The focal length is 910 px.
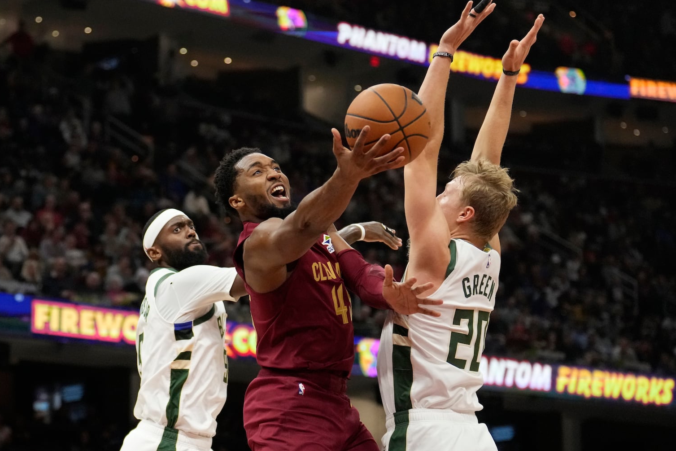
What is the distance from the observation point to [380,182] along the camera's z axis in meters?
20.8

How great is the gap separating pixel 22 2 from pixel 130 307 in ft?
33.9

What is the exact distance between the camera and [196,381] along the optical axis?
5.31 meters

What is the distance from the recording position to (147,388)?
5322 mm

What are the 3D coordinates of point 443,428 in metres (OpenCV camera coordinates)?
(0.45, 0.86, 3.86)

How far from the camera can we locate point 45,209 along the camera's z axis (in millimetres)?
13339

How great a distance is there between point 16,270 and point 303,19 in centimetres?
1018

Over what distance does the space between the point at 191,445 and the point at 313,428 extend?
160 cm

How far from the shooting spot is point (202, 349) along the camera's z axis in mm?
5388

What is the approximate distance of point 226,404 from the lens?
15464 mm

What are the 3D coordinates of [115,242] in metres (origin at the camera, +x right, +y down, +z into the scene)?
(-3.31, 0.25, 13.58)

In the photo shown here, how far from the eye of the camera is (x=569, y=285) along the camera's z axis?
66.7 feet

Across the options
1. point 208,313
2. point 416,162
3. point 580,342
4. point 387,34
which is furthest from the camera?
point 387,34

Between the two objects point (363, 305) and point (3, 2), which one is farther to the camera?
point (3, 2)

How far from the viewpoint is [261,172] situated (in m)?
4.37

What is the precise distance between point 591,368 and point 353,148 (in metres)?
13.7

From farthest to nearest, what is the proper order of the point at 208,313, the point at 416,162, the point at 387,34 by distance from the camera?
the point at 387,34, the point at 208,313, the point at 416,162

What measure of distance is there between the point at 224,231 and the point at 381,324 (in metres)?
3.14

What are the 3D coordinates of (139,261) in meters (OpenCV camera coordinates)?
(-2.88, 0.53, 13.26)

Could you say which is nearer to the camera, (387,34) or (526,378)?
(526,378)

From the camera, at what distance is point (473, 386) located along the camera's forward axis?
4.03 meters

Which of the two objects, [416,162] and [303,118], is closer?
[416,162]

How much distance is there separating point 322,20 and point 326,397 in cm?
1718
